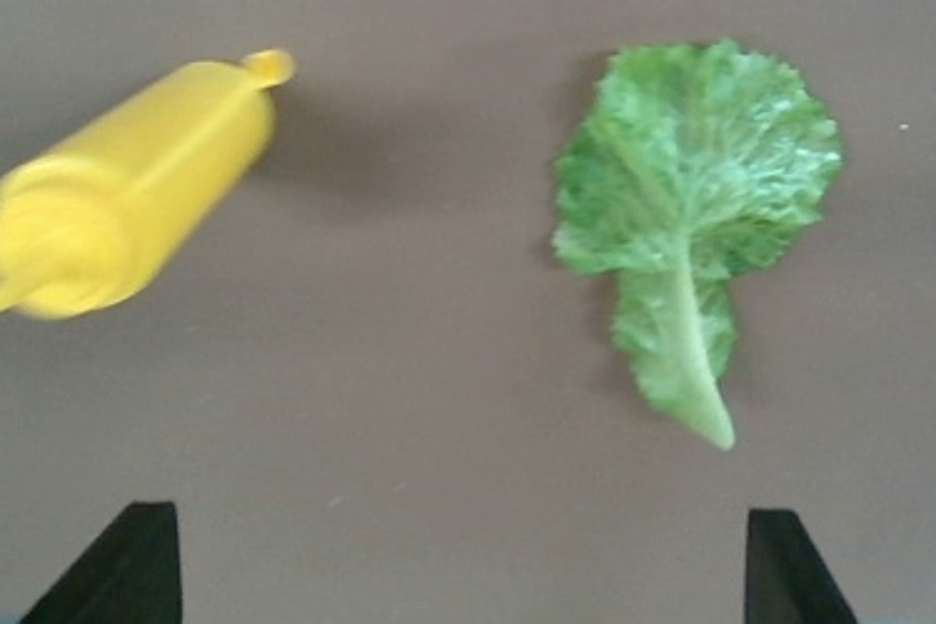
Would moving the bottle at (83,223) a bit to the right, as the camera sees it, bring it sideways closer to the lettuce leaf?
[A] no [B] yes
B

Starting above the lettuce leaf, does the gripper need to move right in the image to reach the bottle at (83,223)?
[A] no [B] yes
A

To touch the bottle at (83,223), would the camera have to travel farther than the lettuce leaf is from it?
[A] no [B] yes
A

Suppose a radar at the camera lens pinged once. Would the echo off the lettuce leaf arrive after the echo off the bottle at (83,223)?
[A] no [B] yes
B

